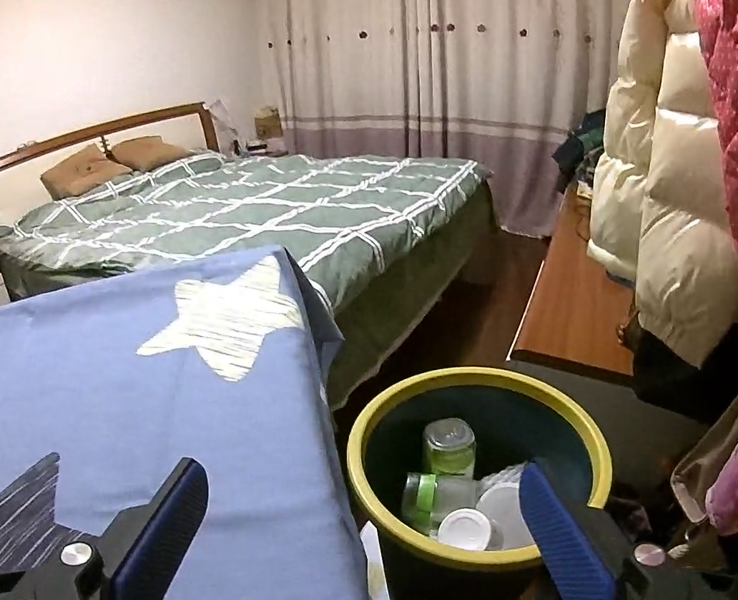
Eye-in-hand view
range to the surface at 61,283 (cm) = 134
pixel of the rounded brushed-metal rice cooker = rounded brushed-metal rice cooker not visible
depth to the surface at 663,278 (cm) = 33
green-labelled bottle pixel = 448,444
